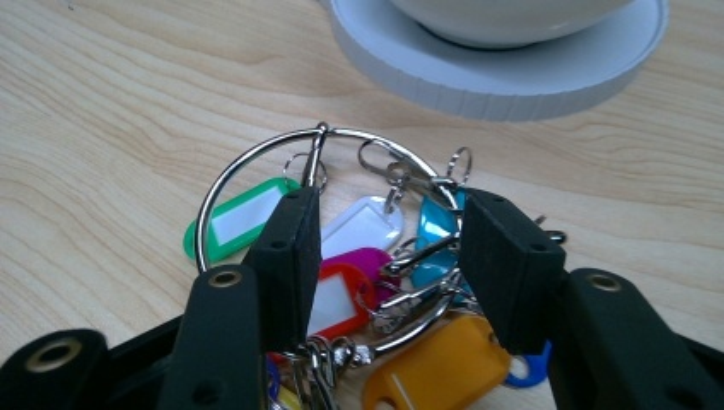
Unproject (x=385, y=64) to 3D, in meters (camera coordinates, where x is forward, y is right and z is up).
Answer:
(0.164, 0.011, 0.062)

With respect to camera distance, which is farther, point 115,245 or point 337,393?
point 115,245

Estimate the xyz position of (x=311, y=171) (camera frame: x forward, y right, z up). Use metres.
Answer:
(0.147, -0.020, 0.013)

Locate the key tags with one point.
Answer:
[256, 212]

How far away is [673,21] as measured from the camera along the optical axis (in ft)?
0.634

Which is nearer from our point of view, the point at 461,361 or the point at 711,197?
the point at 461,361

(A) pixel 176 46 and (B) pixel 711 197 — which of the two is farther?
(A) pixel 176 46

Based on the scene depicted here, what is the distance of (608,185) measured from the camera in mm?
144

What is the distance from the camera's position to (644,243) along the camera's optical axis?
132 mm

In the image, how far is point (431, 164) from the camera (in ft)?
0.500

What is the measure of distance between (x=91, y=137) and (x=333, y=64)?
4.61 inches

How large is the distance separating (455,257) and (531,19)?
85 millimetres

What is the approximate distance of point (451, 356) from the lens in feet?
0.358

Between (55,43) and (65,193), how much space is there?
4.26 inches

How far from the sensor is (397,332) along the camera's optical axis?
116 mm

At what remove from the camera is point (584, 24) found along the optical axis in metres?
0.135

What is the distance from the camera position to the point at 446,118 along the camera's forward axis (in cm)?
16.4

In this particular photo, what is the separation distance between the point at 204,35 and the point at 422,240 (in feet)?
0.544
